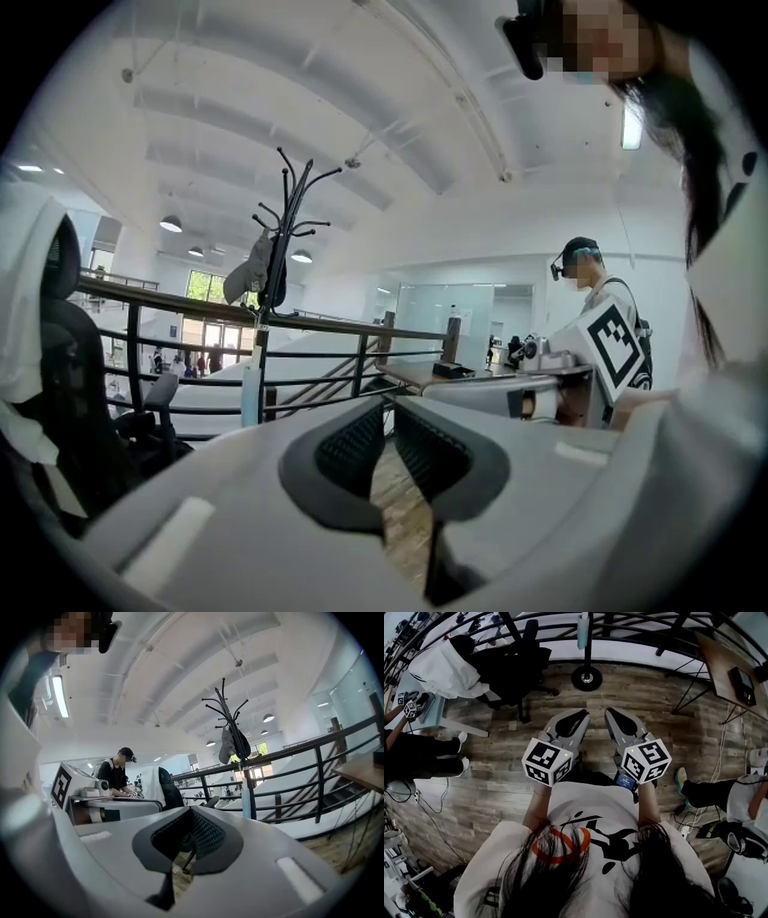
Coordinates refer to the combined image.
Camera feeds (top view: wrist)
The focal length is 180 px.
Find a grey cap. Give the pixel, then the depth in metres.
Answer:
(248, 274), 0.519 metres

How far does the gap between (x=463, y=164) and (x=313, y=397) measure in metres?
4.391

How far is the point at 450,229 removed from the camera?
111.64 inches

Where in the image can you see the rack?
(282,241)

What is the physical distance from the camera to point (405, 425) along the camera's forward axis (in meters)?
0.088

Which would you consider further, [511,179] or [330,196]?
[330,196]

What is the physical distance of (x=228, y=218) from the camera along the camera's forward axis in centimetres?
380.0

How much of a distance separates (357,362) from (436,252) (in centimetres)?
239.3

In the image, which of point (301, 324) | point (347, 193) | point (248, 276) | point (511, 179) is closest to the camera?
point (248, 276)

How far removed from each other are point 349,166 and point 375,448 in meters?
2.691

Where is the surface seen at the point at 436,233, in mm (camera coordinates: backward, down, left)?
(-3030, -1311, -912)

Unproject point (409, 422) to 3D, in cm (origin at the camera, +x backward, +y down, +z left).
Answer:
(-8.5, 6.1, -1.3)

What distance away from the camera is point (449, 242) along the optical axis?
283.6 centimetres

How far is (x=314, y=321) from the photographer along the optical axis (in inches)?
43.24

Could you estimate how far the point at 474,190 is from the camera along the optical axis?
2582 mm

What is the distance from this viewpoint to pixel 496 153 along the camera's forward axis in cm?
174.0

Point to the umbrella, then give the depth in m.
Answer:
(248,391), 0.519 m

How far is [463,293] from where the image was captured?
4.298 meters

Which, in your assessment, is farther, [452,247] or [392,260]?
[392,260]

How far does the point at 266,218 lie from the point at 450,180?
455.4 cm
